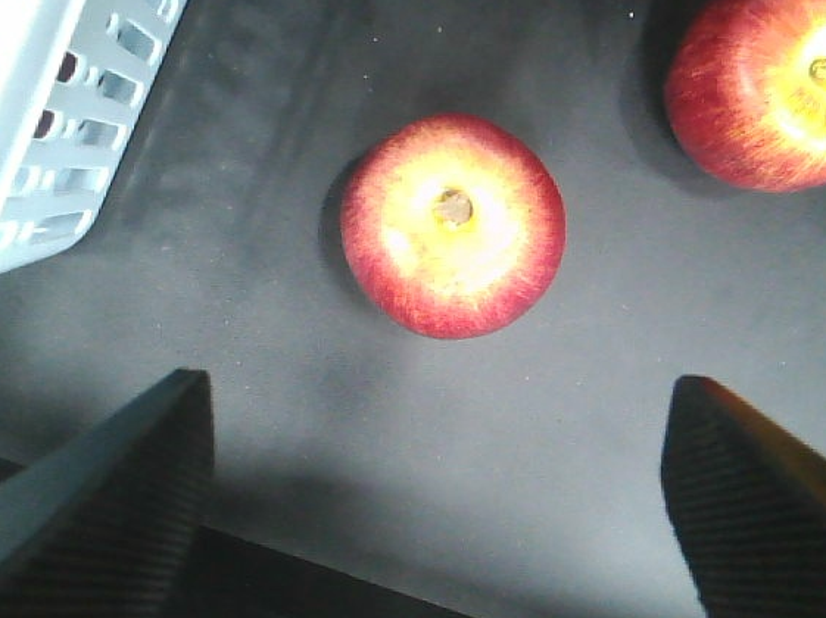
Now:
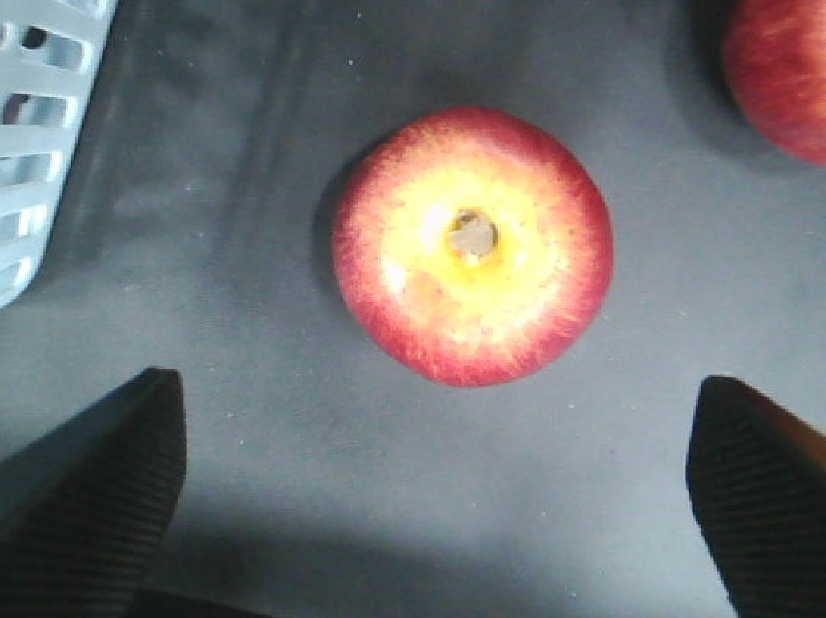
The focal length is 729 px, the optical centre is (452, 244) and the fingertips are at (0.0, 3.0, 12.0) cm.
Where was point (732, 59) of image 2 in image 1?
[670, 96]
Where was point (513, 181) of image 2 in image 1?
[488, 167]
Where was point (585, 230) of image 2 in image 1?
[541, 211]
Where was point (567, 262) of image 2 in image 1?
[526, 234]
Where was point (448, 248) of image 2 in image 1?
[434, 216]
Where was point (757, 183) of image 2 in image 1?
[691, 202]
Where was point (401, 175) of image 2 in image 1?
[401, 157]
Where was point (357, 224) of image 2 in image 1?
[363, 194]
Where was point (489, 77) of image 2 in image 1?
[478, 97]
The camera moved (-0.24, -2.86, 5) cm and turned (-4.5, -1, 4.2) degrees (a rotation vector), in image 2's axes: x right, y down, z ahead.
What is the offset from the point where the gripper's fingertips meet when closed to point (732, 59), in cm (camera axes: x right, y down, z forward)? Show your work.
Match in image 1: (670, 96)
Lens distortion: small
With the camera's turn undone = (670, 96) rotated by (4.5, 1, -4.2) degrees = (675, 18)
Disparity in x = 675 - 732 = -57 px
Pixels from centre = 675 - 452 = 223 px
Depth = (focal length × move right - pixels from centre × move ahead) / disparity = (729 × (-0.24) - 223 × 5) / (-57) = (-174.96 - 1115) / (-57) = -1289.96 / (-57) = 22.6 cm
Right of the camera = (x - centre x) × depth / focal length = (732 - 452) × 22.6 / 729 = 8.7 cm
Down from the camera = (y - centre y) × depth / focal length = (59 - 244) × 22.6 / 729 = -5.7 cm
Offset = (right, down, depth) - fingertips = (8.7, -5.7, 22.6) - (0.0, 3.0, 12.0) = (8.7, -8.7, 10.6) cm
If I closed now, would that point be between the fingertips? no
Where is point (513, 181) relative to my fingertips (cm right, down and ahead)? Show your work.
Match in image 1: (488, 167)
Lens distortion: small
With the camera's turn undone = (488, 167) rotated by (4.5, 1, -4.2) degrees = (493, 106)
Disparity in y = 106 - 181 = -75 px
Pixels from centre = 106 - 244 = -138 px
Depth = (focal length × move down - pixels from centre × move ahead) / disparity = (729 × (-2.86) - (-138) × 5) / (-75) = (-2084.94 - (-690)) / (-75) = -1394.94 / (-75) = 18.6 cm
Right of the camera = (x - centre x) × depth / focal length = (513 - 452) × 18.6 / 729 = 1.6 cm
Down from the camera = (y - centre y) × depth / focal length = (181 - 244) × 18.6 / 729 = -1.6 cm
Offset = (right, down, depth) - fingertips = (1.6, -1.6, 18.6) - (0.0, 3.0, 12.0) = (1.6, -4.6, 6.6) cm
If I closed now, would that point be between the fingertips? no
